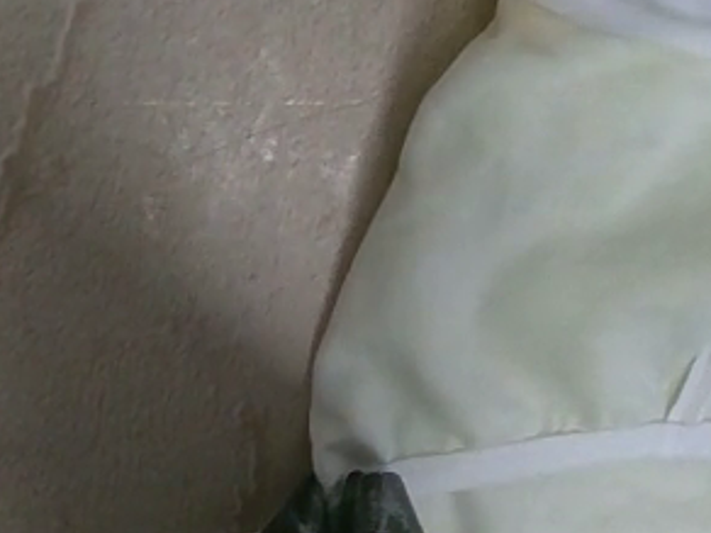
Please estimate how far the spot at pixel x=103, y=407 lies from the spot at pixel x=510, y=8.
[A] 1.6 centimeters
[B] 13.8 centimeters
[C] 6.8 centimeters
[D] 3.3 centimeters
[C] 6.8 centimeters
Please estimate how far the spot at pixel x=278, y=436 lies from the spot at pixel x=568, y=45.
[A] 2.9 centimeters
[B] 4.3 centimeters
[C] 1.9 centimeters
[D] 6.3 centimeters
[D] 6.3 centimeters
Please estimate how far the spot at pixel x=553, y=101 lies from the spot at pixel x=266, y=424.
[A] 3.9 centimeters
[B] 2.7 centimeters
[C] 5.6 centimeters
[C] 5.6 centimeters
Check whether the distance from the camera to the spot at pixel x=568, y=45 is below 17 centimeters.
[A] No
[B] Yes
[B] Yes
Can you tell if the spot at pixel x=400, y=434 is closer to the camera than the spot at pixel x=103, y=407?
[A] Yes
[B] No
[B] No
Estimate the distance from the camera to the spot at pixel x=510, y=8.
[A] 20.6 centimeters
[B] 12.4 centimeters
[B] 12.4 centimeters
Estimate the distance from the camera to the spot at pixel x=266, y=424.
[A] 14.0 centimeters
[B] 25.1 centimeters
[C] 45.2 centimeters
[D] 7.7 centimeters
[A] 14.0 centimeters
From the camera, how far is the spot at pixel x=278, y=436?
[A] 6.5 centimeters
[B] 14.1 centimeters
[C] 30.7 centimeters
[B] 14.1 centimeters
